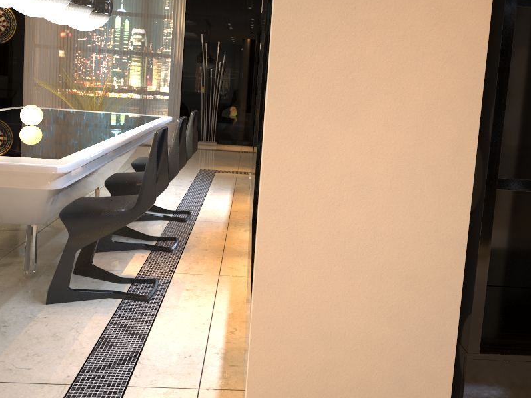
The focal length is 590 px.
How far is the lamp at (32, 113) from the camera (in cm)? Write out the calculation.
Endpoints: (19, 115), (43, 115)
Physical span ≈ 14.1 cm
Span in the image = 43 - 19 = 24 px
Distance from the camera = focal length · physical span / span in the image = 590 · 14.1 / 24 = 346.6 cm
